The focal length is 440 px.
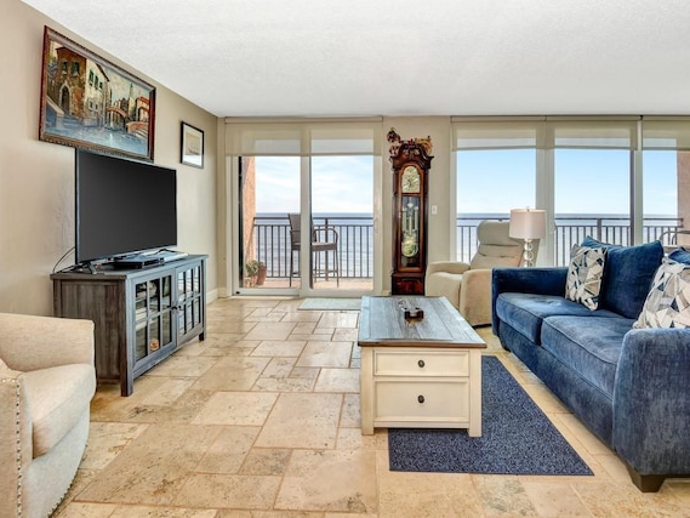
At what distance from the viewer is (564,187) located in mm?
5543

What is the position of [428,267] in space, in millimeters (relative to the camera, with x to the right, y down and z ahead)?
(933, 95, 4876)

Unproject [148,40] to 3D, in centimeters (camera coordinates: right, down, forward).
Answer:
(-142, -158, 327)

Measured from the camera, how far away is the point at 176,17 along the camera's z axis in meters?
2.90

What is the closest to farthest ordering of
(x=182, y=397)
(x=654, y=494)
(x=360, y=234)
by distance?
(x=654, y=494), (x=182, y=397), (x=360, y=234)

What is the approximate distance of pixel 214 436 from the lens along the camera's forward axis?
2138mm

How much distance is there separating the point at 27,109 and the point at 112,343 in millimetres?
1493

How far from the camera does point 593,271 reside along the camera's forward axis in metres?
2.91

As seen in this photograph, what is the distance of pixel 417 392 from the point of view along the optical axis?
209cm

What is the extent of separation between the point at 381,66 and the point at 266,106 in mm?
1828

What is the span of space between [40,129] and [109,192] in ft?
1.79

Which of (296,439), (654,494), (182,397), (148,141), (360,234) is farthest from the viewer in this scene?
(360,234)

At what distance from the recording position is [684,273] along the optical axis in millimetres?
1952

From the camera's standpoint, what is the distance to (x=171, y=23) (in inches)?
118

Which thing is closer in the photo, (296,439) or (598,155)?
(296,439)

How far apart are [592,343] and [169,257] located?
115 inches

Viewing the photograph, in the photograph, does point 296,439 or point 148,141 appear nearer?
point 296,439

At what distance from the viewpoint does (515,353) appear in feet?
10.1

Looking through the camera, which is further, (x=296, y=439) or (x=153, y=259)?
(x=153, y=259)

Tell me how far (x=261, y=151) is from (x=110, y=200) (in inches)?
119

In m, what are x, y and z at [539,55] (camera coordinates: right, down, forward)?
(1.53, -1.61, 3.43)

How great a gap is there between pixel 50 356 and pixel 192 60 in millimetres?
2677

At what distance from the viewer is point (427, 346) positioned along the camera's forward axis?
80.7 inches
